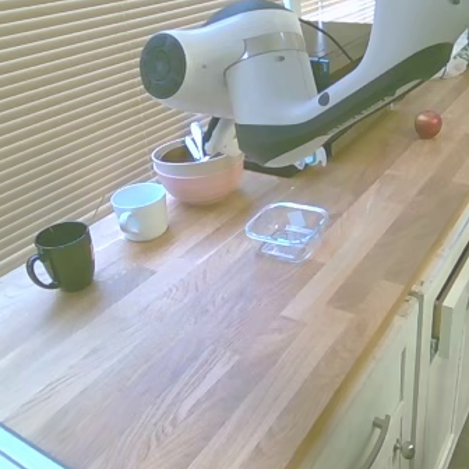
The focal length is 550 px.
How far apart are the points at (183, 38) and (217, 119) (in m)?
0.182
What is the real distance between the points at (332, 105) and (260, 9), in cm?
14.0
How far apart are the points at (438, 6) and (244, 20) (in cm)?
22.1
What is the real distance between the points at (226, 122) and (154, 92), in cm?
17.0
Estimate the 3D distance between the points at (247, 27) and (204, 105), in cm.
10.3
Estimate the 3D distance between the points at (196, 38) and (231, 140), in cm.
22.5
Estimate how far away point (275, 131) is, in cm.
57.4
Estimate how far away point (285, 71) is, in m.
0.579
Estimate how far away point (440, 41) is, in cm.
46.8
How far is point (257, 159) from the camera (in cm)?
60.7
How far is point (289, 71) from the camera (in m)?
0.581
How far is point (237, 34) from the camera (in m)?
0.578
